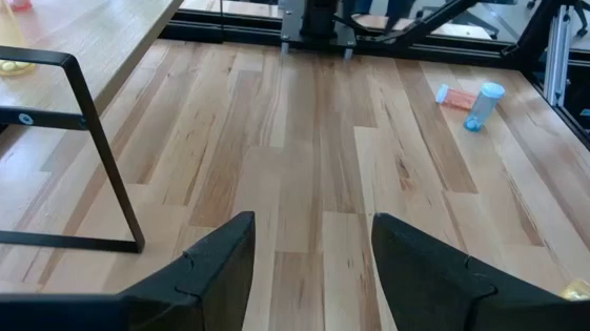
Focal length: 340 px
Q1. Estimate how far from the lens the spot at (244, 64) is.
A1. 0.530 m.

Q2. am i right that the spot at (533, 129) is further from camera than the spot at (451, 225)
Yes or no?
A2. yes

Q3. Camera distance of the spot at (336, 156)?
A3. I'd estimate 0.400 m.

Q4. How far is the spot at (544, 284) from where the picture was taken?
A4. Depth: 0.305 m.

